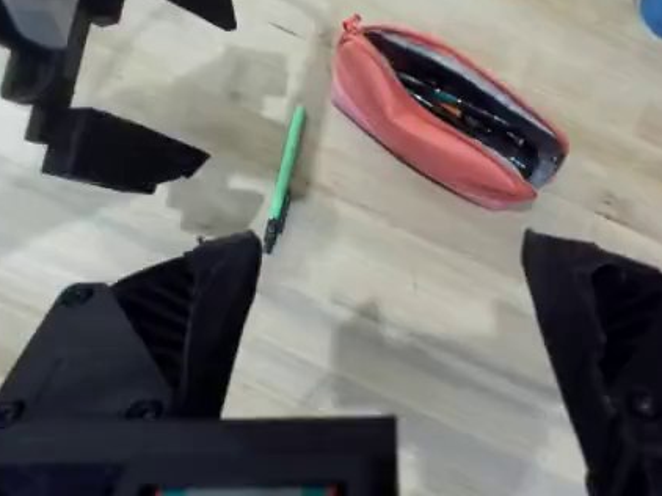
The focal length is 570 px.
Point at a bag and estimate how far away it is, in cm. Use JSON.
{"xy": [414, 93], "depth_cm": 50.3}
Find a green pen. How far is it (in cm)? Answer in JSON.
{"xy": [281, 192], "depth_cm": 53.9}
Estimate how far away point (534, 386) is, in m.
0.528
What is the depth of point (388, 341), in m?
0.529
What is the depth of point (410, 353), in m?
0.528
